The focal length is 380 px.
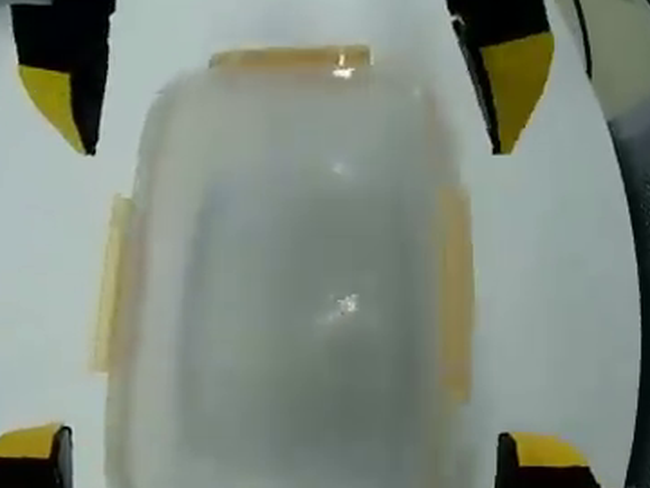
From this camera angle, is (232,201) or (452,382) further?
(232,201)

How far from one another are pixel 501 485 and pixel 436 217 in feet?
0.441

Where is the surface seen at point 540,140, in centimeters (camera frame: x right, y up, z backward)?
(13.0, 6.2, -19.7)

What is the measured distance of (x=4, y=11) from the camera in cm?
29.4

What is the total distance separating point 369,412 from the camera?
0.164 metres

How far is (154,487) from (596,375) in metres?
0.244

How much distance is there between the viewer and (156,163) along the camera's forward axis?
0.205 meters

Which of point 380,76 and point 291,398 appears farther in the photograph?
point 380,76

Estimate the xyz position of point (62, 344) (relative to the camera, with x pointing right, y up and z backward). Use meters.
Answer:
(-0.152, -0.058, -0.179)

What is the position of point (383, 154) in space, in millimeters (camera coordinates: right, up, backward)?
(31, 47, -198)

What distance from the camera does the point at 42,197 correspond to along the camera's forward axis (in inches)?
8.11

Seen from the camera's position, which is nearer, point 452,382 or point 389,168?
point 452,382

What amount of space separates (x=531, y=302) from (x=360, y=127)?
0.425 ft

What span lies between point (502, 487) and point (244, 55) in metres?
0.253

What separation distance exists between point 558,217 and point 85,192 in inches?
11.01

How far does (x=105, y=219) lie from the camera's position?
198 millimetres

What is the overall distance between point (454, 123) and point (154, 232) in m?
0.177

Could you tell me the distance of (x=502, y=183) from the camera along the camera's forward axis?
0.626 ft

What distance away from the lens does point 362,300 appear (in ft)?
0.585

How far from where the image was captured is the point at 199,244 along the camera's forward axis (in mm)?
190

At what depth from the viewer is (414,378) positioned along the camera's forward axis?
168 mm
